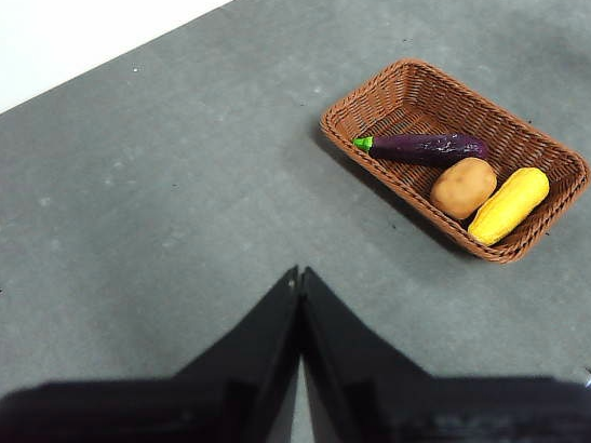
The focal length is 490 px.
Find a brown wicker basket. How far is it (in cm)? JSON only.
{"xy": [411, 97], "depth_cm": 73.2}
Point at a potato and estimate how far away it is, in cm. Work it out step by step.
Pixel: (466, 184)
Opposite edges: (441, 209), (487, 163)
Apparent span = sqrt((487 - 441)**2 + (209 - 163)**2) = 65 px
Real span ~ 7.8 cm
Distance = focal length * real span / apparent span = 490 * 7.8 / 65 = 58.8 cm
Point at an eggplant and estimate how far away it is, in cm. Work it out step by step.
Pixel: (425, 150)
Opposite edges: (420, 134), (421, 164)
Apparent span = sqrt((421 - 420)**2 + (164 - 134)**2) = 30 px
Real span ~ 4.0 cm
Distance = focal length * real span / apparent span = 490 * 4.0 / 30 = 65.3 cm
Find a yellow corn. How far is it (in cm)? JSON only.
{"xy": [523, 191], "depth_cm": 55.7}
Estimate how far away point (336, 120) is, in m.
0.656
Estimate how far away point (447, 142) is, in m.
0.630
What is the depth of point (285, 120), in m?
0.733
